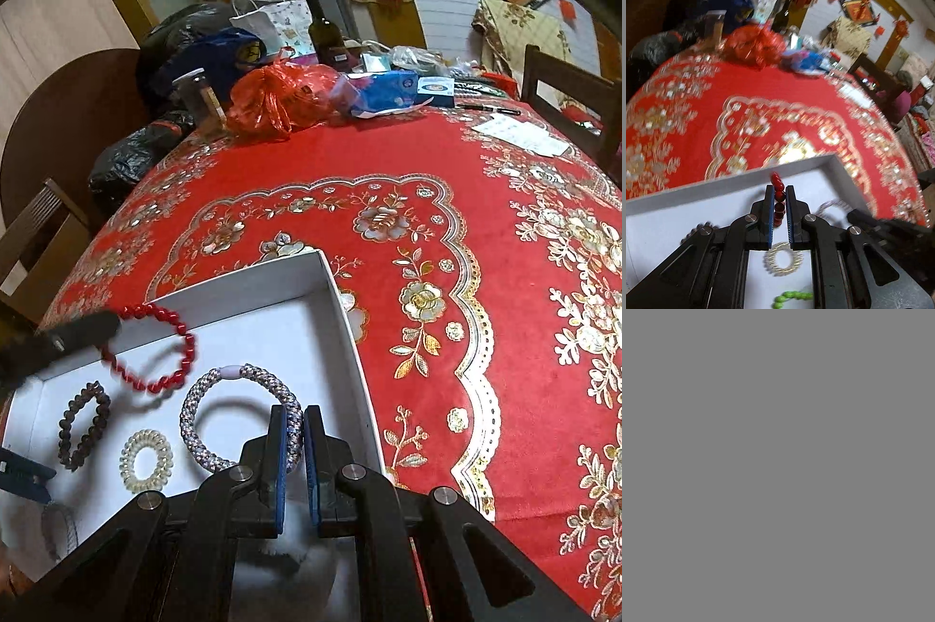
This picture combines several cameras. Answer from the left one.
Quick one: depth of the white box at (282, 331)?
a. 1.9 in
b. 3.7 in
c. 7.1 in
c
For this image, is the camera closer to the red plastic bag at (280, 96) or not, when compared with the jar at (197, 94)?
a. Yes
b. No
a
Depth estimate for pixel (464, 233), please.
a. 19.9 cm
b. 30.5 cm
a
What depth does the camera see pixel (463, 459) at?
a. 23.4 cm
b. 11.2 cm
b
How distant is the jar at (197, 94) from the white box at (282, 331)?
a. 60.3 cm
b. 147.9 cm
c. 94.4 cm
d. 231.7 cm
a
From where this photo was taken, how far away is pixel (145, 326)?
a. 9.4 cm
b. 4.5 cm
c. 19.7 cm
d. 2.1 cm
c
